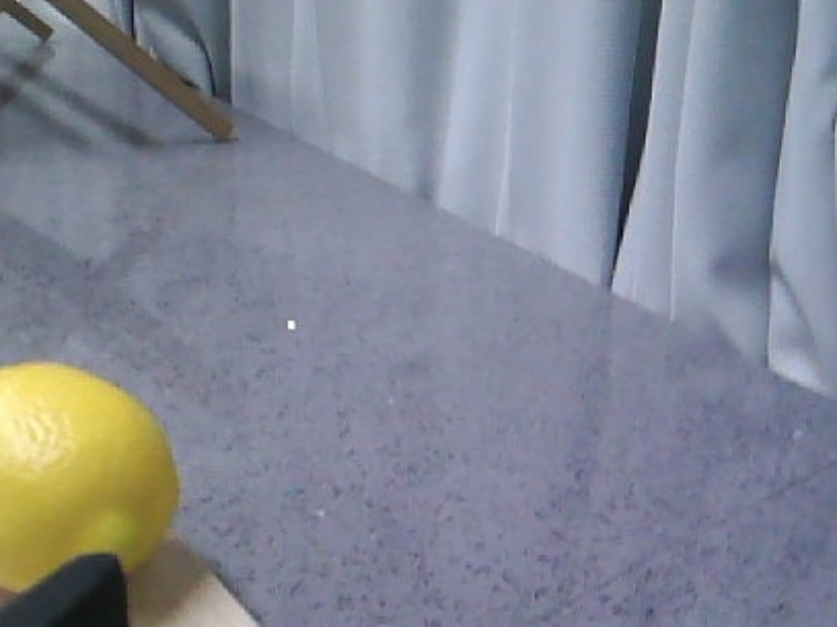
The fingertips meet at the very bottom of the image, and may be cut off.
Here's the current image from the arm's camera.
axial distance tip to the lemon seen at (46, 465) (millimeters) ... 153
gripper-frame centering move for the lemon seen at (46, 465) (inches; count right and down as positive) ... -5, 2
